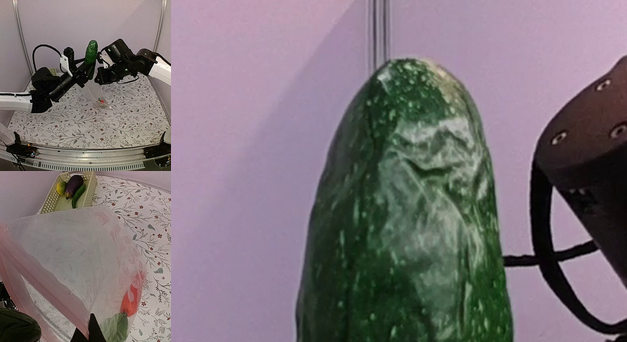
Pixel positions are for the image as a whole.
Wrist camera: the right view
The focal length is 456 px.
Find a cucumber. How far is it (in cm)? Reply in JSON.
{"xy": [405, 308], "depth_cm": 7.0}
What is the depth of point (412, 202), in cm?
7.3
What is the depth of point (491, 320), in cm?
7.4
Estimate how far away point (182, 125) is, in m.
0.579
